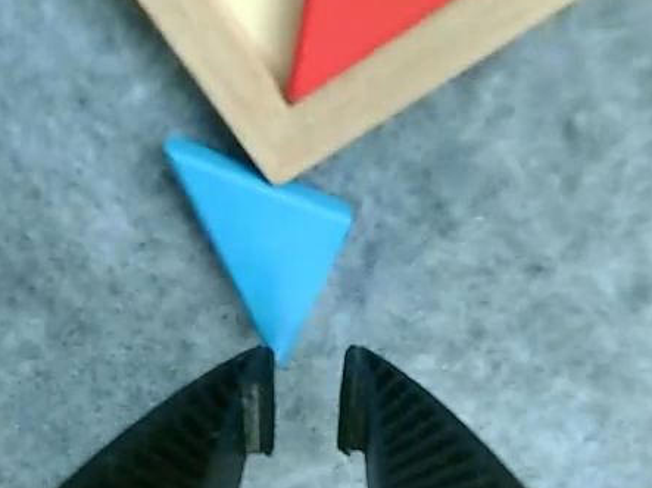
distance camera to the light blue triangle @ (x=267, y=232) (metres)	0.12
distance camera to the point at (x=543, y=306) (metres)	0.13
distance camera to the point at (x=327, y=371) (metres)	0.14
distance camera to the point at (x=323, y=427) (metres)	0.14
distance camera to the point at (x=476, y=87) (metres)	0.11
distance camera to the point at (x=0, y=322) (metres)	0.13
